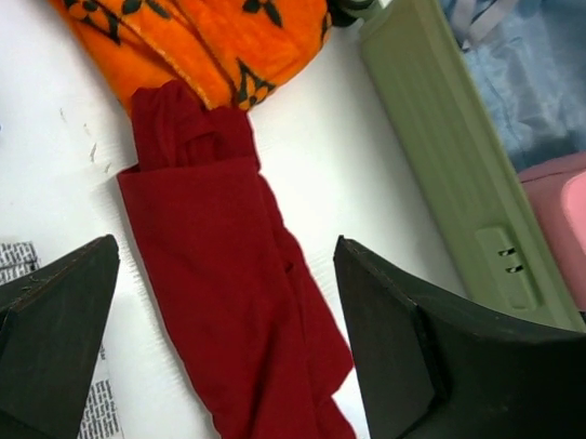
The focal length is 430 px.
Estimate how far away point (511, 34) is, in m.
0.581
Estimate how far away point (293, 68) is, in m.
0.409
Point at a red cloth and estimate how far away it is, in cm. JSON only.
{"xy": [260, 345], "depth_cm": 33.8}
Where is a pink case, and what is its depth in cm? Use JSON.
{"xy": [556, 183], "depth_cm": 36.0}
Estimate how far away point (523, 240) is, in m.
0.373
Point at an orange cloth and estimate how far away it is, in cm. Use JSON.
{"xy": [216, 13], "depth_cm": 37.1}
